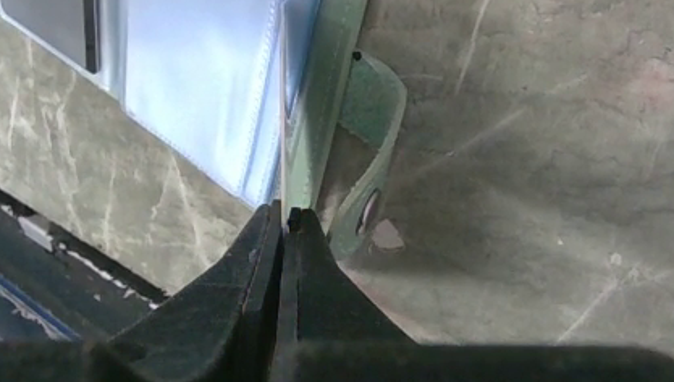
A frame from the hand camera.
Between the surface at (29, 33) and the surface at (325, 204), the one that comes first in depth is the surface at (325, 204).
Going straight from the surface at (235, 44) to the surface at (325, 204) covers 0.048 metres.
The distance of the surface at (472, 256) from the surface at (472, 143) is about 0.030 metres.
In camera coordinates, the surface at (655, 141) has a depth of 0.130 metres.
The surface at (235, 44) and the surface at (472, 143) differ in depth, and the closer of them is the surface at (472, 143).
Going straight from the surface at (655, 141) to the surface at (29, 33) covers 0.203 metres.
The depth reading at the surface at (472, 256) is 0.171 metres.
